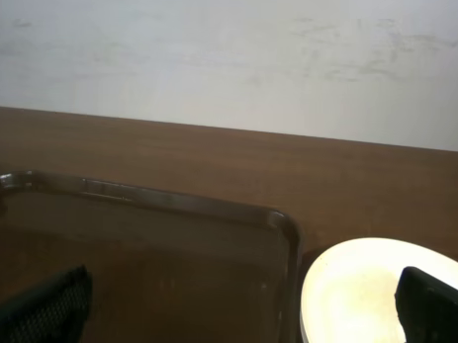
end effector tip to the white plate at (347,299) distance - 9 inches.
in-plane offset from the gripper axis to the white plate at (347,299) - 4 inches right, 6 inches down.
